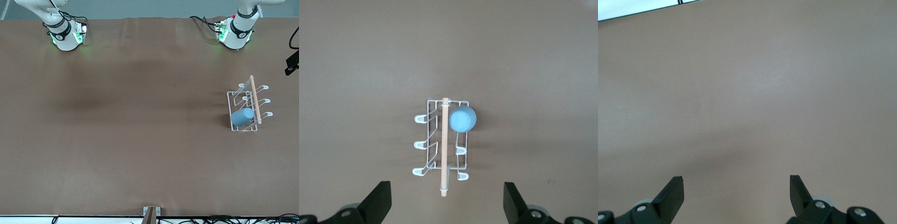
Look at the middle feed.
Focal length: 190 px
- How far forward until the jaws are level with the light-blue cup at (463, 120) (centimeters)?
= 31.5
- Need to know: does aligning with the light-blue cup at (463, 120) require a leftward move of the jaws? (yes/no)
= no
